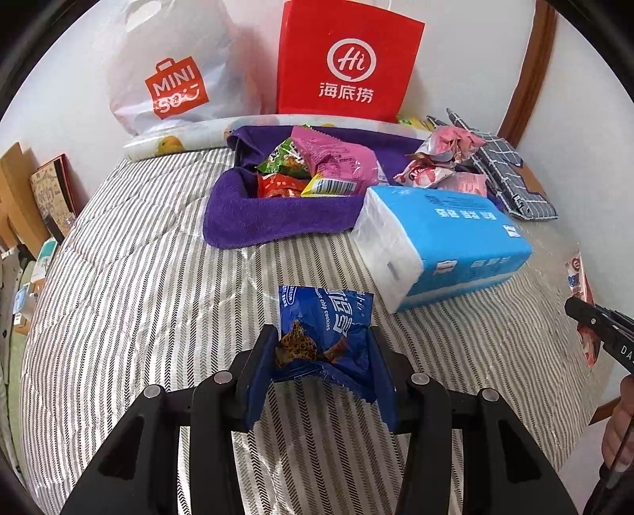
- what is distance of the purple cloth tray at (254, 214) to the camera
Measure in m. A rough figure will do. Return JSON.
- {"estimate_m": 0.18}
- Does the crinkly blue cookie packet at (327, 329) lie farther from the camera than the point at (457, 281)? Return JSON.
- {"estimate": false}
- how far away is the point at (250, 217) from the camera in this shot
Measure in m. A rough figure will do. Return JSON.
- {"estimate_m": 0.18}
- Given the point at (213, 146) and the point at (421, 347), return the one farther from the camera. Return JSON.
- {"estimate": "point at (213, 146)"}
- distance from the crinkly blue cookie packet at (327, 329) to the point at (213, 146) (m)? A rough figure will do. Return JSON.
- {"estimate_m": 0.34}
